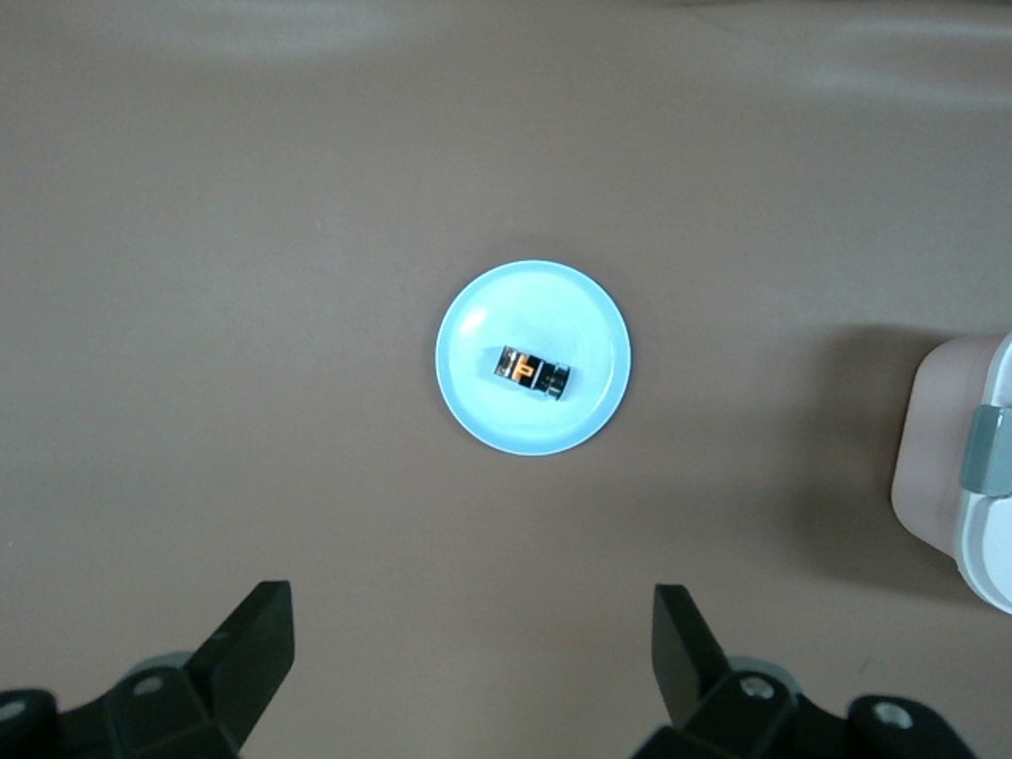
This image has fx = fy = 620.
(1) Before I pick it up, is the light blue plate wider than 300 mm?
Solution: no
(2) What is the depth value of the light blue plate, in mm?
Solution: 594
